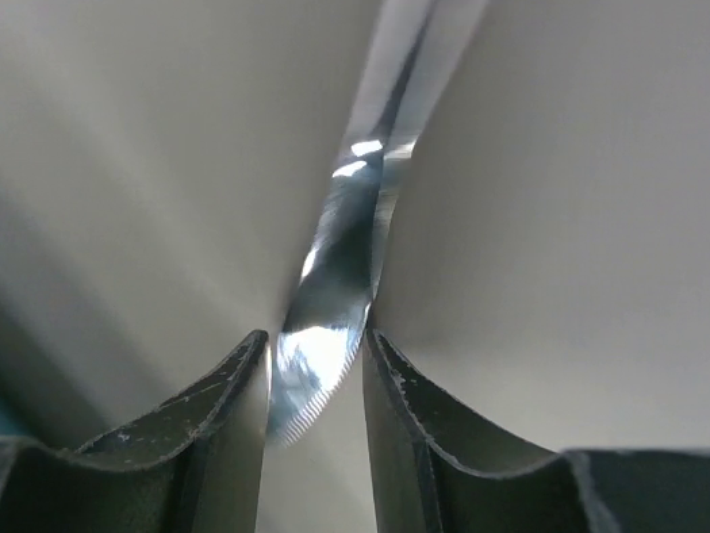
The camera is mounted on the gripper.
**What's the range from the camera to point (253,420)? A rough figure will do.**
around 110 mm

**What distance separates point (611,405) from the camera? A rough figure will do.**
around 138 mm

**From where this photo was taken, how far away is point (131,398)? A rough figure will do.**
around 194 mm

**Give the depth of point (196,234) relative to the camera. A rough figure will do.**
around 151 mm

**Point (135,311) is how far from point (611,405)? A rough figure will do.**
around 144 mm

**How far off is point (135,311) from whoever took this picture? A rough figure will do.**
around 172 mm

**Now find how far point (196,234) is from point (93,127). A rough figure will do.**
around 41 mm

